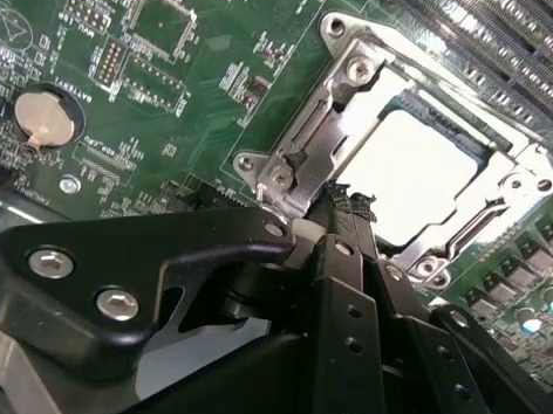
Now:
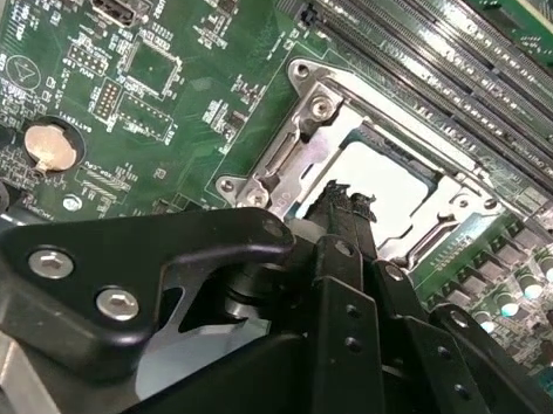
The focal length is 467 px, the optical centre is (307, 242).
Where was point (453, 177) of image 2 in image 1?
[506, 153]
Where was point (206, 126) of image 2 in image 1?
[224, 94]
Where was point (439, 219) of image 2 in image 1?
[487, 202]
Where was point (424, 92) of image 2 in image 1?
[479, 52]
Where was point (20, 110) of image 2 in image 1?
[10, 76]
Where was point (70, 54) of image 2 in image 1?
[67, 7]
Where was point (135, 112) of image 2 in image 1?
[142, 78]
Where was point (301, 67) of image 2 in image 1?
[335, 23]
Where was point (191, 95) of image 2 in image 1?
[207, 57]
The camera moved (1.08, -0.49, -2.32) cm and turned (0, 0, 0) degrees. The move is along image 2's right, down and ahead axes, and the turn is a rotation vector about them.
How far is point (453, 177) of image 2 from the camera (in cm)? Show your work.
Same point in image 1: (506, 153)
Lens distortion: small
With the camera's turn undone = (506, 153) rotated by (0, 0, 0) degrees = (506, 153)
Parallax in x = 506 − 453 = 53 px
Pixels from centre = 506 − 307 = 199 px
Depth = (focal length × move right − pixels from centre × move ahead) / parallax = (467 × 1.08 − 199 × (-2.32)) / 53 = (504.36 − (-461.68)) / 53 = 966.04 / 53 = 18.2 cm
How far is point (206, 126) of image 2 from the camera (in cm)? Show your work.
Same point in image 1: (224, 94)
Lens distortion: small
With the camera's turn undone = (224, 94) rotated by (0, 0, 0) degrees = (224, 94)
Parallax in y = 94 − 126 = -32 px
Pixels from centre = 94 − 242 = -148 px
Depth = (focal length × move down − pixels from centre × move ahead) / parallax = (467 × (-0.49) − (-148) × (-2.32)) / (-32) = (-228.83 − 343.36) / (-32) = -572.19 / (-32) = 17.9 cm
